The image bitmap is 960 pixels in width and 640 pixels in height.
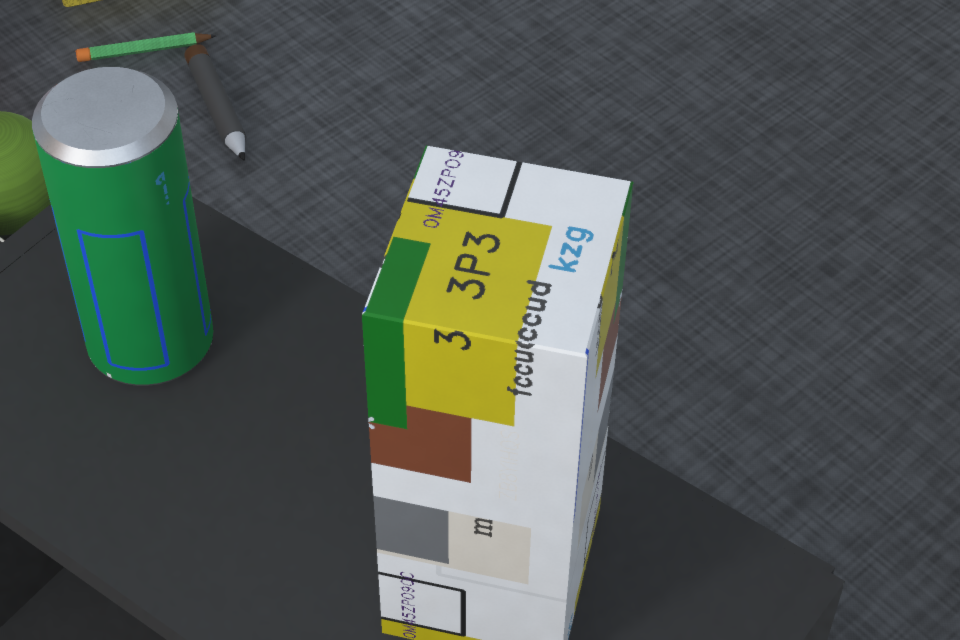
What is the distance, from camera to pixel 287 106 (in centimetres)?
119.2

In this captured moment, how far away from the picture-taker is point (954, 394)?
1037mm

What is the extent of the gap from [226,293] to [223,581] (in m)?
0.147

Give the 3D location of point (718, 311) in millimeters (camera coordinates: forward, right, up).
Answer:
(1077, 144, 5)

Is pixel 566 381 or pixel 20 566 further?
pixel 20 566

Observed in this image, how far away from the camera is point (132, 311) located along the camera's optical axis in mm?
701

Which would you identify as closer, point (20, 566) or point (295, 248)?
point (20, 566)

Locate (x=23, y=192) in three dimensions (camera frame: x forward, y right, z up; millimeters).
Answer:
(1071, -273, 76)

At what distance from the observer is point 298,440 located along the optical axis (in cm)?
72.4

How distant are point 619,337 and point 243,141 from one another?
0.282 metres

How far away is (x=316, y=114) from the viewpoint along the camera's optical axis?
3.896ft

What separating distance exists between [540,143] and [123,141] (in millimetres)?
556

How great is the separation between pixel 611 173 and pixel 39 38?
16.12 inches

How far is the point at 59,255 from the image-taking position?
78.9 cm

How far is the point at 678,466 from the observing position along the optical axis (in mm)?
1002

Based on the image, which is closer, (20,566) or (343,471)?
(343,471)

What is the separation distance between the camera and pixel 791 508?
0.984 metres
